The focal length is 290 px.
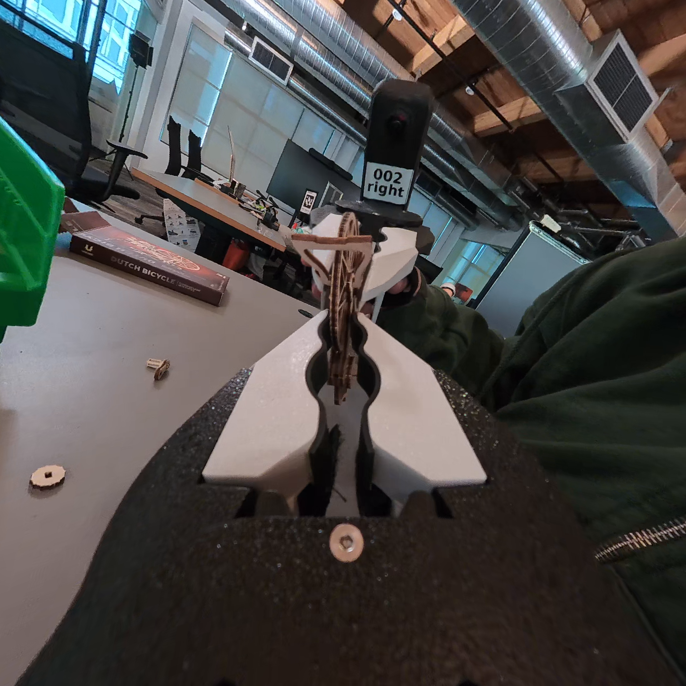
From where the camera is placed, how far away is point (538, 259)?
0.794 meters

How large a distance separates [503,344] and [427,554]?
1.052 ft

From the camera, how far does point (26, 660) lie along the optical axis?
0.086 m

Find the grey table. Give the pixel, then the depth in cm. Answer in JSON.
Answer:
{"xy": [111, 371], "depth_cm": 19.7}

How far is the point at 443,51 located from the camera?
331.8 centimetres

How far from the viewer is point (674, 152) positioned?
317.0cm

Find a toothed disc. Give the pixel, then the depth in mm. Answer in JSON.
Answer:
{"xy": [47, 477], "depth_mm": 125}

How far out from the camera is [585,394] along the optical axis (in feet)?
0.646

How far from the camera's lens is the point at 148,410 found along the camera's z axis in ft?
0.609

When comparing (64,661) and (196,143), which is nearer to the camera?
(64,661)

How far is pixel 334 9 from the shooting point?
334.1 cm

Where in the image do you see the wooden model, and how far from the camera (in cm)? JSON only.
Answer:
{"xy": [343, 297], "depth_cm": 12.4}

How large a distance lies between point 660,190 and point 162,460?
14.535ft

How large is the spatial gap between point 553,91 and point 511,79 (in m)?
1.810

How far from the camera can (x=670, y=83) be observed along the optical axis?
231.0cm

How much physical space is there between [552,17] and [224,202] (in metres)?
2.542

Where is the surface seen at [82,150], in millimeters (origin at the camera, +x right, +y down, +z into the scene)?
(-1301, -960, 1437)

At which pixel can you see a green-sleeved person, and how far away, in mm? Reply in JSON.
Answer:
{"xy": [593, 371], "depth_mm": 206}

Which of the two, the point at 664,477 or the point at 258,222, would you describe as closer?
the point at 664,477

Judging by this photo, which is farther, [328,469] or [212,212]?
[212,212]

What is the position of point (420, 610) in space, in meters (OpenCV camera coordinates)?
(0.011, 0.039, 0.042)
